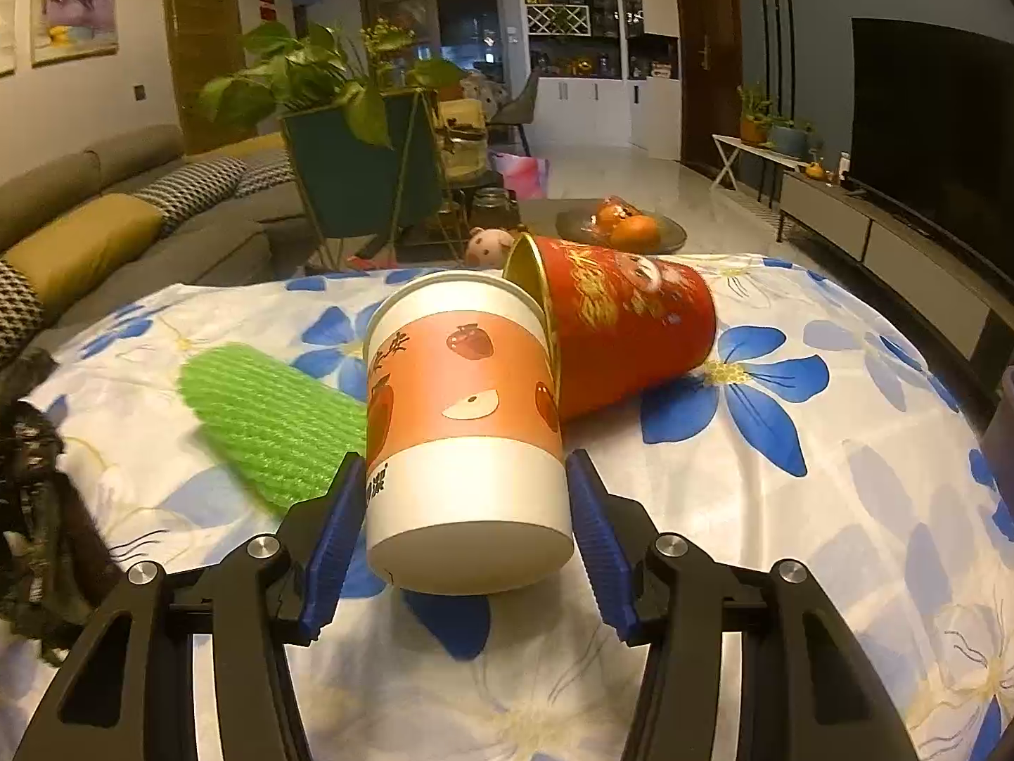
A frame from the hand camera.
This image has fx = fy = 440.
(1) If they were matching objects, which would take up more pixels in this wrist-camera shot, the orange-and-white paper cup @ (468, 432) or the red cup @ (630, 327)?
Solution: The orange-and-white paper cup
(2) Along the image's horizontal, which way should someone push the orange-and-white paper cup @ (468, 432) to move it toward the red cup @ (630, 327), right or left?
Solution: Right
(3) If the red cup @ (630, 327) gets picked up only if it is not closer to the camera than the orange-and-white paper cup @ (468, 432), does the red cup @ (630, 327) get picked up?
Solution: Yes
